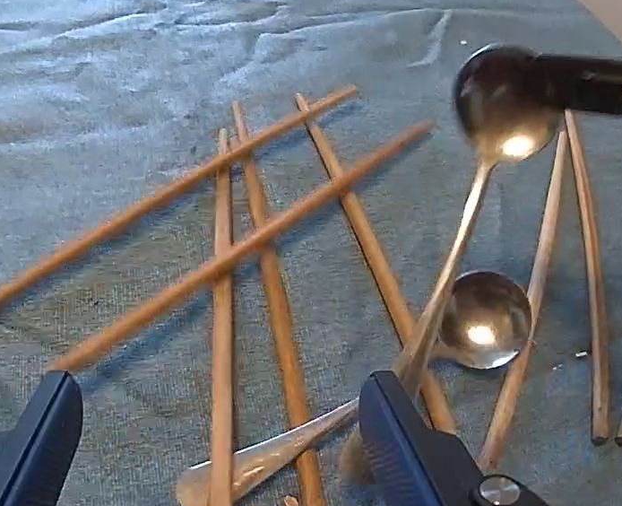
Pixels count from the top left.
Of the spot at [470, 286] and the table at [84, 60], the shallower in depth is the spot at [470, 286].
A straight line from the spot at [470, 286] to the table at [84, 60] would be 27cm long.
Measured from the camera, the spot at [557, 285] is 26cm away.
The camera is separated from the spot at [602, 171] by 32cm.
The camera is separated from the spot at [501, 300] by 22cm.
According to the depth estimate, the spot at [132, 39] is 34cm from the camera.
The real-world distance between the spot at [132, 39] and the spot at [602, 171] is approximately 32cm.
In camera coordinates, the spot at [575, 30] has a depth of 43cm.
